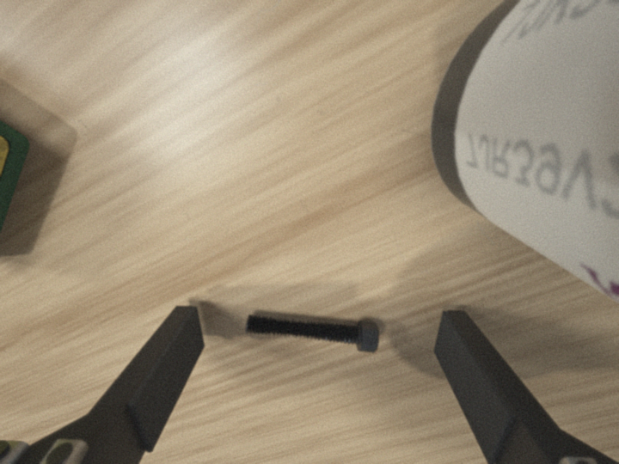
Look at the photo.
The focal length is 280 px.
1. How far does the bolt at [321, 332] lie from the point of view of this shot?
0.11 meters
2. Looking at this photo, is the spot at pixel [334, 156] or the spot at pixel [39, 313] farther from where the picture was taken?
the spot at pixel [39, 313]
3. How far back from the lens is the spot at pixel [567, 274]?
0.11 meters
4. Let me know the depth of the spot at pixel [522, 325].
0.12 meters
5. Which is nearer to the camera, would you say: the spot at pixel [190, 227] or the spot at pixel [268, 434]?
the spot at pixel [190, 227]
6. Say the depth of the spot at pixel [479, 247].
0.10 meters
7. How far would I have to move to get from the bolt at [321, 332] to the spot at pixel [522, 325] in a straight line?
0.09 meters
